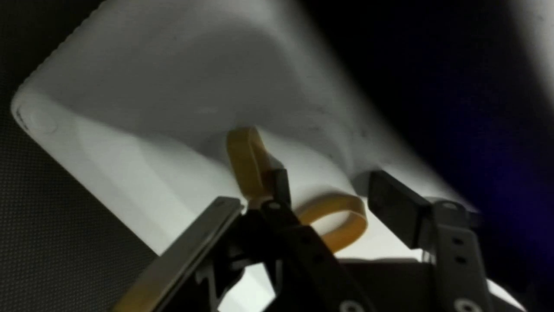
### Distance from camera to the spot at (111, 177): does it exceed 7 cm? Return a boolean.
true

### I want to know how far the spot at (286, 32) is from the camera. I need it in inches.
approx. 5.2 in

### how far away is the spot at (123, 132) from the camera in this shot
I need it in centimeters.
approx. 16.4 cm

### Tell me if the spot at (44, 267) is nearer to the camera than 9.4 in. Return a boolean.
true

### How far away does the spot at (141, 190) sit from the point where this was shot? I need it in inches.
approx. 7.3 in

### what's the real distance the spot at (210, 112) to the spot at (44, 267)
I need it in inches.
approx. 5.1 in

